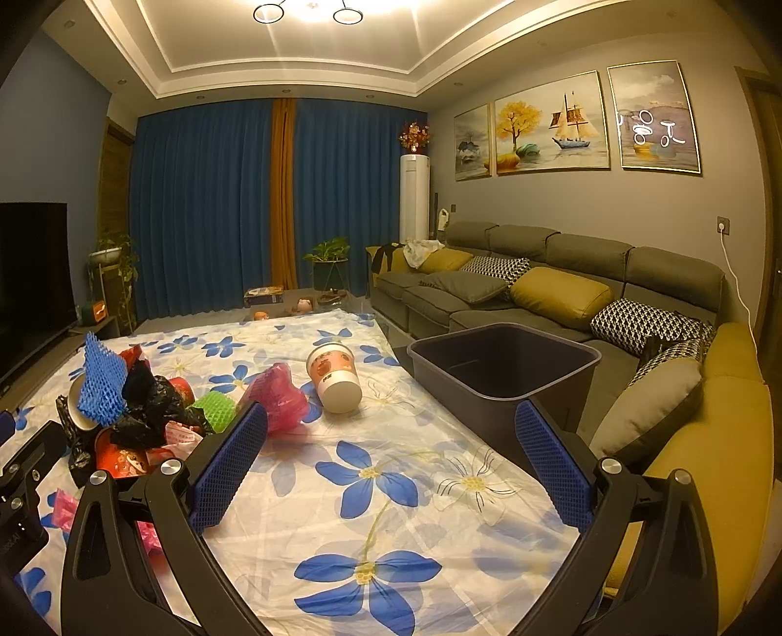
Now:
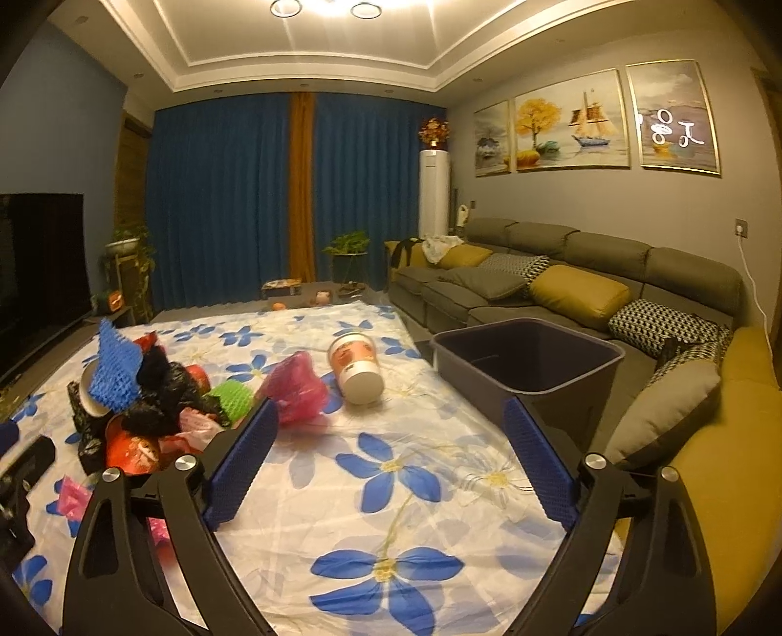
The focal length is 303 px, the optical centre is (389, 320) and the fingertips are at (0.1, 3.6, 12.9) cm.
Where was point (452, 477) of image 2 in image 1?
[429, 483]
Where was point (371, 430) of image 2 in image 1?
[350, 438]
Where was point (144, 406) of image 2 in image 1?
[131, 419]
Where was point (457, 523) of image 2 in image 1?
[435, 527]
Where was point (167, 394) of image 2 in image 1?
[152, 408]
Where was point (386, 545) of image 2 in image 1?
[366, 549]
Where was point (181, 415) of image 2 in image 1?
[166, 428]
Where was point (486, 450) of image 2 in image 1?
[463, 455]
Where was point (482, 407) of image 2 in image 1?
[458, 413]
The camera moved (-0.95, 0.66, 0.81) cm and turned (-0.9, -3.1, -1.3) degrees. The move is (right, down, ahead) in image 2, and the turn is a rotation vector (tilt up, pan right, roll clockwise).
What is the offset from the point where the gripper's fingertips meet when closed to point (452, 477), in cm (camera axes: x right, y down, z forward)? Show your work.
Match in image 1: (429, 483)
Lens distortion: too large to triangulate
Depth: about 25.4 cm
Right of the camera: about 6.0 cm
Down from the camera: about 14.9 cm
Offset = (right, down, depth) - fingertips = (6.0, 14.9, 25.4) - (0.1, 3.6, 12.9) = (5.9, 11.3, 12.5) cm
Is that point where the fingertips would close? no
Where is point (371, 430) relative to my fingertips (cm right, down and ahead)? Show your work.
Match in image 1: (350, 438)
Lens distortion: small
Without the rotation = (350, 438) rotated by (0.9, 3.1, 1.3) degrees = (364, 431)
Disparity in x = 364 - 371 = -7 px, too small to triangulate
Depth: about 32.2 cm
Right of the camera: about -1.9 cm
Down from the camera: about 12.3 cm
Offset = (right, down, depth) - fingertips = (-1.9, 12.3, 32.2) - (0.1, 3.6, 12.9) = (-2.0, 8.7, 19.3) cm
Is that point where the fingertips would close? no
